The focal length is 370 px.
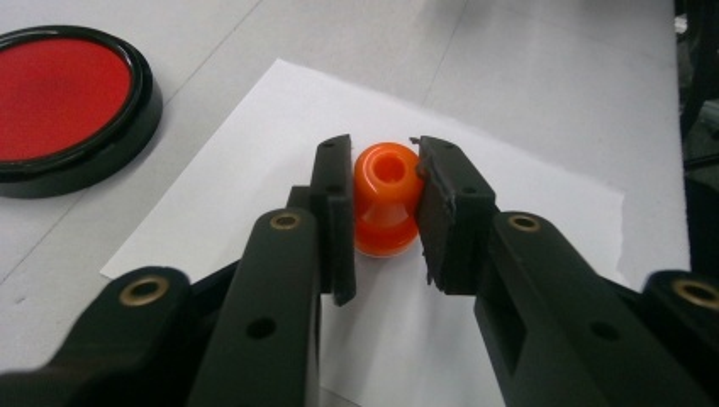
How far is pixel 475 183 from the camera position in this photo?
82 millimetres

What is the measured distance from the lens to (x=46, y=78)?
128mm

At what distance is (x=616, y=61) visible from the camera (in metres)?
0.179

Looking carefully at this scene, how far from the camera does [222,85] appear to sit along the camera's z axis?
14.9 cm

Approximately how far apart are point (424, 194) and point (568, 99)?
0.360ft

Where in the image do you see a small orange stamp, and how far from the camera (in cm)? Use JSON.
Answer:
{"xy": [385, 204], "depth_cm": 10.0}

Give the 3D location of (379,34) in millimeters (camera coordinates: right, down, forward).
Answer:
(9, -79, 172)

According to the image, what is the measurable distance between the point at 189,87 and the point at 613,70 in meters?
0.193

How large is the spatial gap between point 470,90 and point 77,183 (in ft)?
0.500

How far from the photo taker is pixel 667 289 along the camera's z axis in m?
0.058

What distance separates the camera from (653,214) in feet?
0.451

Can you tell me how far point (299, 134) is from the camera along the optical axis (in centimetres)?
14.1

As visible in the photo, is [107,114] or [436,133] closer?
[107,114]

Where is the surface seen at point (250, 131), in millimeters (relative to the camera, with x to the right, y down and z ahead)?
(-42, -27, 139)

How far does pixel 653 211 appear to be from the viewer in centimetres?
13.8

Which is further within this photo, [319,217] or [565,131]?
[565,131]

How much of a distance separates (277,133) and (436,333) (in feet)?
0.296

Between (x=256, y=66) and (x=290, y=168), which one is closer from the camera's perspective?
(x=290, y=168)
